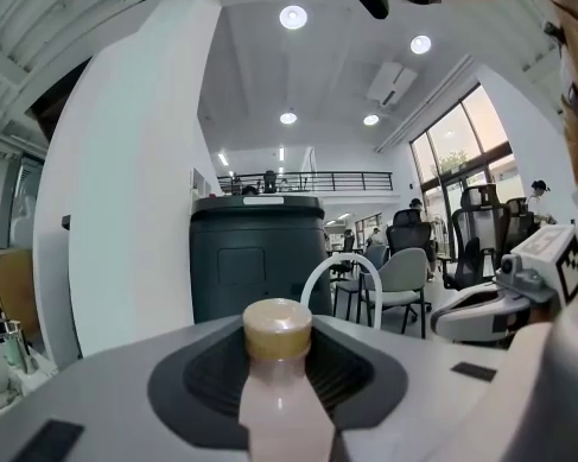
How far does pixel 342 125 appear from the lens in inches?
210.39

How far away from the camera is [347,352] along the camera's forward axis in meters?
0.071

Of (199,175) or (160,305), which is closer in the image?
(160,305)

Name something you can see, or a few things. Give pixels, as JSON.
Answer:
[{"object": "small bottle", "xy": [280, 415]}]

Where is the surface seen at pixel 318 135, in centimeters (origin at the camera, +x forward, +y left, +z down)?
(574.1, -106.3, -326.2)

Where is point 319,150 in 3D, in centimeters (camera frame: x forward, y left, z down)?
(597.3, -111.6, -283.0)

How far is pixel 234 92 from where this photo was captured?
3.966m

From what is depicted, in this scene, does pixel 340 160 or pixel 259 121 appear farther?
pixel 340 160

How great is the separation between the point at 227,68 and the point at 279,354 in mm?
5333

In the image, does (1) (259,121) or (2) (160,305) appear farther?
(1) (259,121)

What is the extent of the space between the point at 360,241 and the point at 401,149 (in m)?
3.682

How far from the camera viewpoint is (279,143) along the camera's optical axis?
579.5 centimetres

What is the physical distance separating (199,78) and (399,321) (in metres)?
2.434

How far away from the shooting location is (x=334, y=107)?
468.5cm

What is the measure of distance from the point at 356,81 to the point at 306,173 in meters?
3.135

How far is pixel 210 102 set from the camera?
412.7 centimetres

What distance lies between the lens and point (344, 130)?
18.180 feet

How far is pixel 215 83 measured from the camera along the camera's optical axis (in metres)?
3.599
